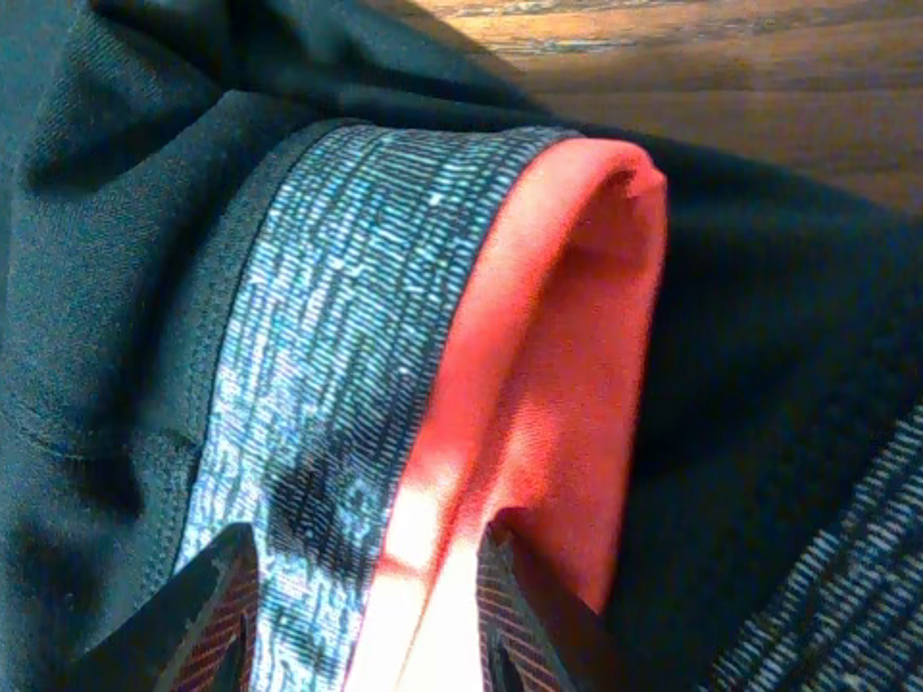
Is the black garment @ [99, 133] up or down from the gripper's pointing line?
Up
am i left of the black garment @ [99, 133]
No
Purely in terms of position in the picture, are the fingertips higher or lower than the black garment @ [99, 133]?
Lower
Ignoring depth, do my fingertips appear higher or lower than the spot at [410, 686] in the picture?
Higher
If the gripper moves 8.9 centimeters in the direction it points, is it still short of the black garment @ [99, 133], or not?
No
